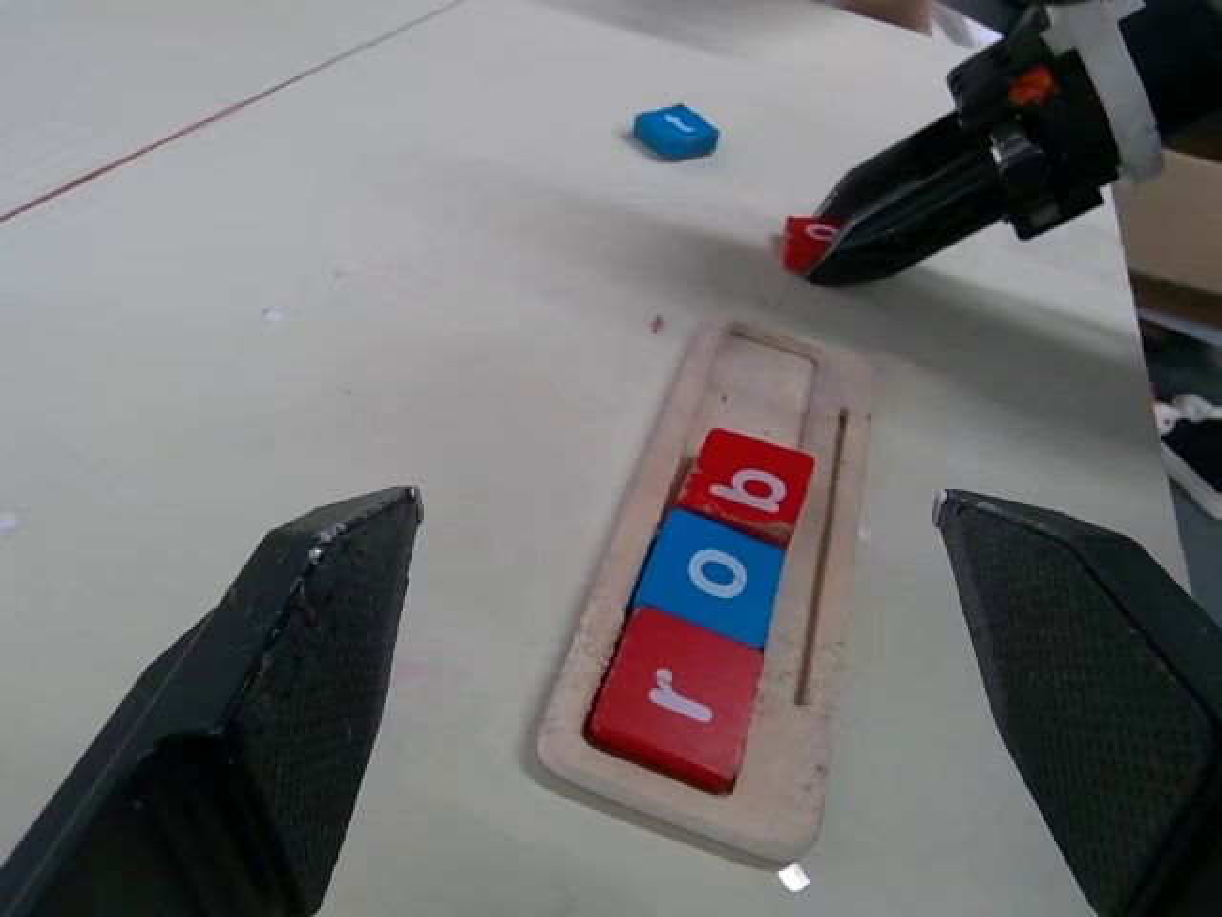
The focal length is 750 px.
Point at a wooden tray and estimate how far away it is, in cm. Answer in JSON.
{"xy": [795, 392], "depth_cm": 24.0}
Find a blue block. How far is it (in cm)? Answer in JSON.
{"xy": [711, 574], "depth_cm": 18.3}
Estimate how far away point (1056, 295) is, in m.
0.321
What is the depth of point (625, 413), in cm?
22.1
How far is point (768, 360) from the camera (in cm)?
24.9
